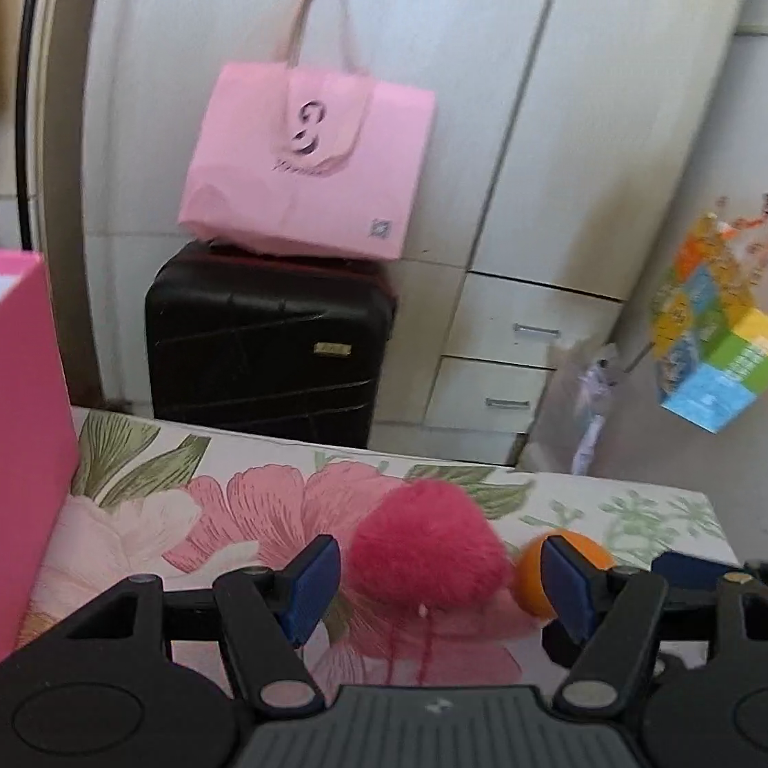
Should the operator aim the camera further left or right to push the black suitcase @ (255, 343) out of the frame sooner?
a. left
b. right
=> b.
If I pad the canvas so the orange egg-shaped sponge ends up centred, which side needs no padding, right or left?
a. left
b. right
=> a.
